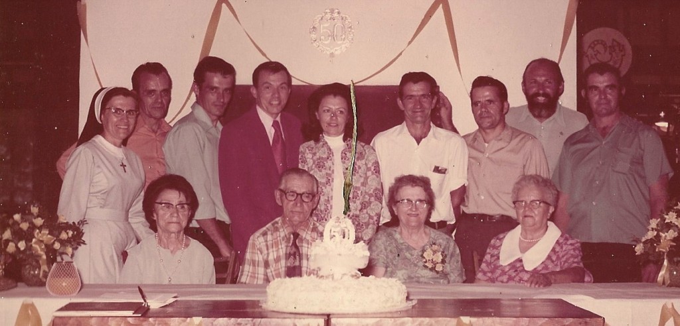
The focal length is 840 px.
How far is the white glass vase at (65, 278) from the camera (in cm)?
413.7
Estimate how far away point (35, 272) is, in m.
4.445
